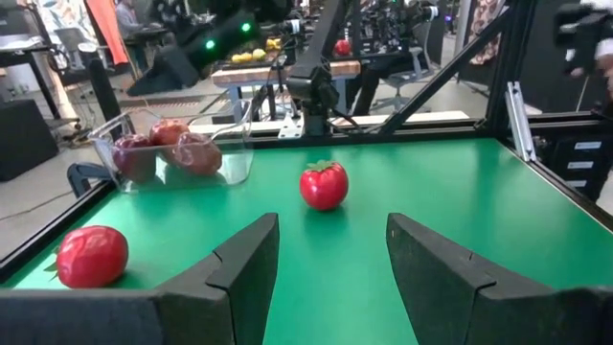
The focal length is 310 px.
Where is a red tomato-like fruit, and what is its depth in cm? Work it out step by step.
Pixel: (324, 185)
Edges: (324, 161), (324, 210)
Size in the image = 210 - 161 = 49 px
Physical size ≈ 6.7 cm
Depth = focal length × physical size / size in the image = 310 × 6.7 / 49 = 42.4 cm
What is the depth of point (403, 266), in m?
0.09
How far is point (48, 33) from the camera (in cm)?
348.8
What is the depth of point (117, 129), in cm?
56.1
